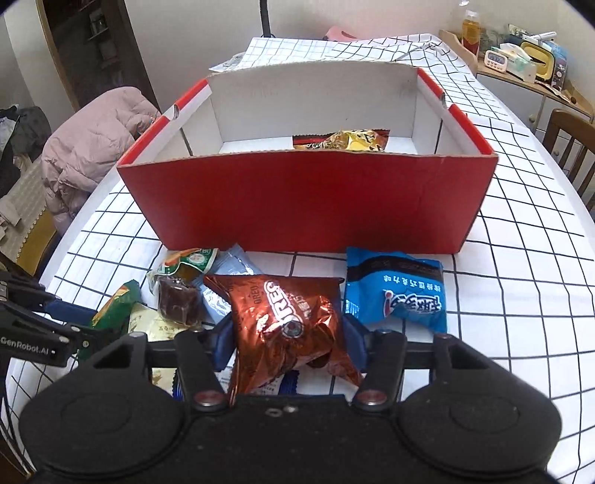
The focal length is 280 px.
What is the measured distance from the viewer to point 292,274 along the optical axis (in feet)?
0.763

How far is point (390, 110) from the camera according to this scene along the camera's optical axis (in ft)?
1.035

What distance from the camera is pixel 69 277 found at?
0.262 meters

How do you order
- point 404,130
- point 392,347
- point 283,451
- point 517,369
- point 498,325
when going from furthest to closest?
1. point 404,130
2. point 498,325
3. point 517,369
4. point 392,347
5. point 283,451

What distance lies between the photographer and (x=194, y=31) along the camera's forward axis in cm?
81.5

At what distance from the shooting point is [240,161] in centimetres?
16.3

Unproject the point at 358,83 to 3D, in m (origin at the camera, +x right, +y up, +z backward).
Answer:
(0.083, 0.215, -0.296)

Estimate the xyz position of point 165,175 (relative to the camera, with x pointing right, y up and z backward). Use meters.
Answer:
(-0.091, 0.056, -0.179)

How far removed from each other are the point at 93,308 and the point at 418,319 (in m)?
0.304

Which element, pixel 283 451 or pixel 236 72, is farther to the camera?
pixel 236 72

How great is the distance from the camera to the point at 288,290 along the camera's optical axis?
0.429 feet

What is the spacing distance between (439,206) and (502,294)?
109 mm

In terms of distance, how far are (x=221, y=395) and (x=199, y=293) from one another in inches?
5.83

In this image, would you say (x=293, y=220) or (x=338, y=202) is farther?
(x=293, y=220)

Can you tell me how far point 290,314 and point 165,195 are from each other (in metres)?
0.143

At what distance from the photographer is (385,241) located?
21.8 cm

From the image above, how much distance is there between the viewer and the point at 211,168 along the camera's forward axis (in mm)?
170

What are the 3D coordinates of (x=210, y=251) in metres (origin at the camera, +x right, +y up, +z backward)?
(-0.066, 0.002, -0.218)

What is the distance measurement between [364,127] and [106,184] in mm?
416

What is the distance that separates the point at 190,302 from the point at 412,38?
3.161 ft

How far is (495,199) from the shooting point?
0.259 metres

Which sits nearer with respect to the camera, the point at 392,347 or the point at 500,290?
the point at 392,347

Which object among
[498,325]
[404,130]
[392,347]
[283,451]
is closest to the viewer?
[283,451]
